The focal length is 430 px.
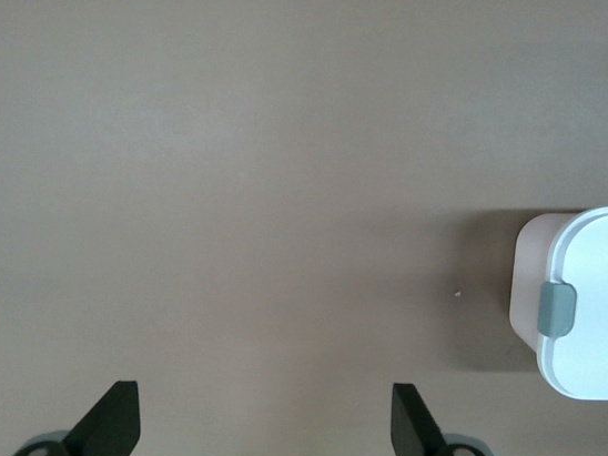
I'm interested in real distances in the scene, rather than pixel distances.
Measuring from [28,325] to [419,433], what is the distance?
28.52 inches

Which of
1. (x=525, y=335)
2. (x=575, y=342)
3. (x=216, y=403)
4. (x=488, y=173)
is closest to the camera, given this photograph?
(x=575, y=342)

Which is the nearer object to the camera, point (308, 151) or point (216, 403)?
point (308, 151)

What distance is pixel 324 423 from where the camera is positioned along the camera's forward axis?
0.691 meters

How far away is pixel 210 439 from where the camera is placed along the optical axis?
69.2 centimetres

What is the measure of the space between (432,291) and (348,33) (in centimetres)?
39.4

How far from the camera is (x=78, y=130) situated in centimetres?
61.7

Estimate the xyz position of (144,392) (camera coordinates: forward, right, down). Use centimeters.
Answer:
(67.8, -25.9, 26.7)

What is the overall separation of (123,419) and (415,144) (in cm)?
57.1

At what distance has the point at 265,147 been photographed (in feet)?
2.053

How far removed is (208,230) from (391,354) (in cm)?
34.5

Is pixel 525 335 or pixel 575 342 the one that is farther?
pixel 525 335

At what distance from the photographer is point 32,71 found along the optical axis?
1.984 ft

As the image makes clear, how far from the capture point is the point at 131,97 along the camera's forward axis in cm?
61.2

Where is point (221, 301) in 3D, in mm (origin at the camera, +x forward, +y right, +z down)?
(658, -128, 113)

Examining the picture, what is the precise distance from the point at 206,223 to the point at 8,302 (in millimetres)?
342

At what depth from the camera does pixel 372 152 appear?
62.9 cm

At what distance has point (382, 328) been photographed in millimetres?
668

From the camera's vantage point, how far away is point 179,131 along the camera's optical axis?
62.0 centimetres

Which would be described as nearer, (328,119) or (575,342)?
(575,342)

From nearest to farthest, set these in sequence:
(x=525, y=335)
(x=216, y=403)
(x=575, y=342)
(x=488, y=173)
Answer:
(x=575, y=342), (x=525, y=335), (x=488, y=173), (x=216, y=403)

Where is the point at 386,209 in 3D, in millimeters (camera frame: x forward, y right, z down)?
(642, 122, -27)

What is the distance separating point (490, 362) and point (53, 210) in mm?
715
